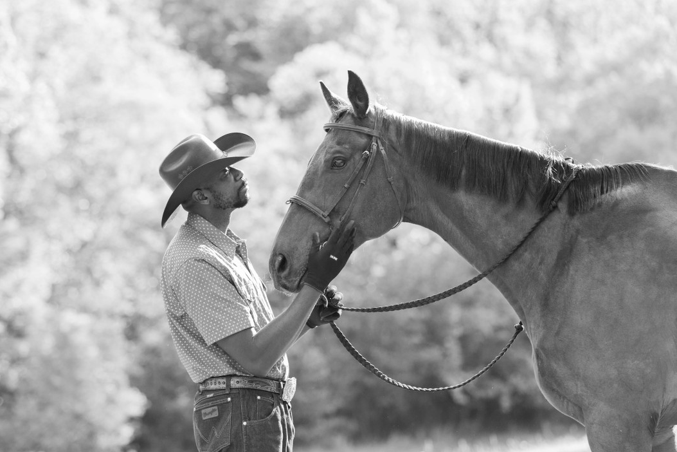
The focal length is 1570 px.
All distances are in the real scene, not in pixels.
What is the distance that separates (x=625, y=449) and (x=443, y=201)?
159 centimetres

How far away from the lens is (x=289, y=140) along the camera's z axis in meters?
40.6

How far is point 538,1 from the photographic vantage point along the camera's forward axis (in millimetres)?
59925

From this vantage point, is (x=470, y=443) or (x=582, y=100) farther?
(x=582, y=100)

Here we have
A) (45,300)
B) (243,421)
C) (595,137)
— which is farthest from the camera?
(595,137)

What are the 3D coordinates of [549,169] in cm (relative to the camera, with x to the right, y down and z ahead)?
(98, -26, 729)

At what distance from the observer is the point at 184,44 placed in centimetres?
6727

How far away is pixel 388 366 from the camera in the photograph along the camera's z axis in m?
34.3

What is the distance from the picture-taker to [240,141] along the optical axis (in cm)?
785

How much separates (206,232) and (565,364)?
1687 millimetres

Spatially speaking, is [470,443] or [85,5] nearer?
[470,443]

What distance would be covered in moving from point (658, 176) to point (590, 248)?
18.7 inches

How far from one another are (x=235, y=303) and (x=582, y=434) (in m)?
28.0

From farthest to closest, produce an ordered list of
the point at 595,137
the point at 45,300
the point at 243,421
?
the point at 595,137
the point at 45,300
the point at 243,421

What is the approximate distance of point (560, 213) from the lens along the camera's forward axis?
727 centimetres

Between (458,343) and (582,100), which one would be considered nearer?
(458,343)

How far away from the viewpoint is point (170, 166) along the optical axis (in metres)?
7.06

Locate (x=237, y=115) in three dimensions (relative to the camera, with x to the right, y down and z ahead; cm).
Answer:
(-345, -377, 5370)

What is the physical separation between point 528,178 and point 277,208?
95.1ft

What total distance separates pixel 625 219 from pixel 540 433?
92.5 ft

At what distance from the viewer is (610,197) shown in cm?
718

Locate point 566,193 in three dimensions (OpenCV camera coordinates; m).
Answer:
(1.06, -0.15, 7.33)

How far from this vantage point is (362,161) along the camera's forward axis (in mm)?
7152
